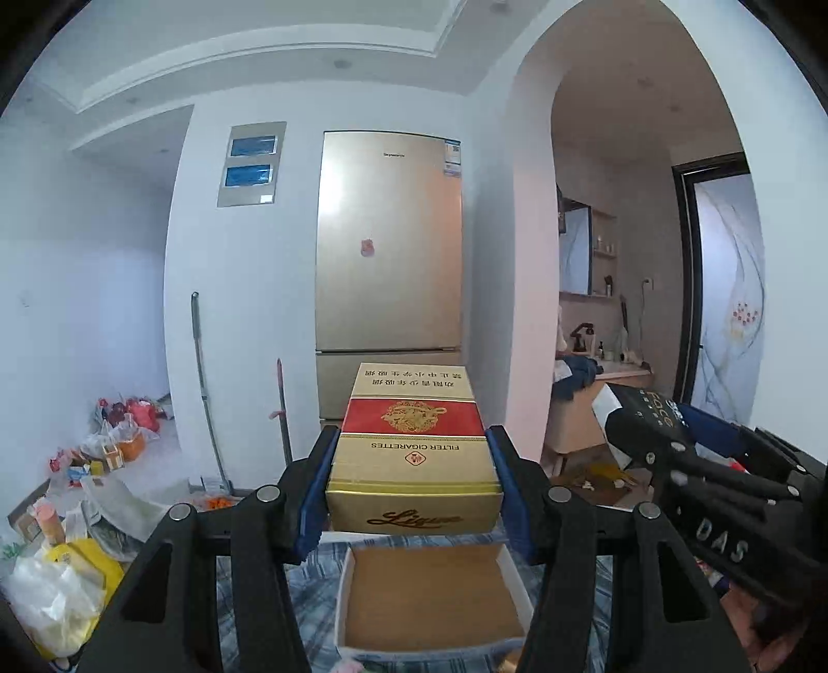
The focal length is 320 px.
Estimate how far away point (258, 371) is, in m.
1.509
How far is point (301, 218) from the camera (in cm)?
144.5
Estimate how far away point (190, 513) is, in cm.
6.0
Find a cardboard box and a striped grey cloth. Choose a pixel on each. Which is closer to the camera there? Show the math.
Cardboard box: at (412, 468), depth: about 9.4 cm
Striped grey cloth: at (314, 580), depth: about 37.1 cm
Depths: 9.4 < 37.1
Closer: cardboard box
